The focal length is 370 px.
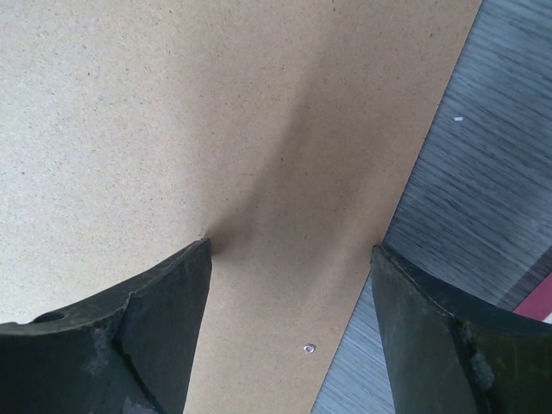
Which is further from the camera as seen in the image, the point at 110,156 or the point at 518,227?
the point at 110,156

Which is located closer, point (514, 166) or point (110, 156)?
point (514, 166)

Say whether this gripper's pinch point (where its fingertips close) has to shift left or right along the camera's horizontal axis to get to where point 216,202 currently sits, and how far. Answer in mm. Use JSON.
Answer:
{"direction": "left", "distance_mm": 30}

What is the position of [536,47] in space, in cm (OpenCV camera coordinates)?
(7.9, -4.8, 10.8)

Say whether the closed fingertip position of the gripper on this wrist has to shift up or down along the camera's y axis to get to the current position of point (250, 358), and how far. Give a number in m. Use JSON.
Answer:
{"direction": "down", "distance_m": 0.061}

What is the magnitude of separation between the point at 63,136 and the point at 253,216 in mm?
95

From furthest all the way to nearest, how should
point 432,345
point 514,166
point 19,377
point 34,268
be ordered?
point 34,268 → point 514,166 → point 432,345 → point 19,377

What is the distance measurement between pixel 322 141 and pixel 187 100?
56 mm

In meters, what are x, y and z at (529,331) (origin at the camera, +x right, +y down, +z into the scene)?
(0.043, 0.021, 0.060)

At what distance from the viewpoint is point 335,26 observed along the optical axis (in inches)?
4.92

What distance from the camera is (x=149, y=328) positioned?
91mm

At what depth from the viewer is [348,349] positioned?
0.173 m

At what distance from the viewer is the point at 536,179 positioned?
0.387 feet

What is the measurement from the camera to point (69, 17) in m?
0.154

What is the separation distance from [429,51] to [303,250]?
0.090 metres

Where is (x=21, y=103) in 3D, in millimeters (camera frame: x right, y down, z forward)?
(-116, -47, 175)

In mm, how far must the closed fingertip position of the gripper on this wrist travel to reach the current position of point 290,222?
14

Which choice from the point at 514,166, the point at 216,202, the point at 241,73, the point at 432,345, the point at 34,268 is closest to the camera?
the point at 432,345

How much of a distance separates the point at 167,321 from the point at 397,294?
65mm

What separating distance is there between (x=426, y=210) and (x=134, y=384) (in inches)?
4.33

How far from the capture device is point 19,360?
0.051 metres

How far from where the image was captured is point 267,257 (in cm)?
16.7

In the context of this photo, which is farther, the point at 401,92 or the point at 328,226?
the point at 328,226

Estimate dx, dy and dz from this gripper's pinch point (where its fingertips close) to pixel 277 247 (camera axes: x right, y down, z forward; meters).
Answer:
(-0.004, 0.001, 0.014)

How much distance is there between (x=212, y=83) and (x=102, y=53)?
0.162 ft

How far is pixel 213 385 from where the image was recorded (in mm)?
207

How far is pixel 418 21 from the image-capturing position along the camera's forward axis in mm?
118
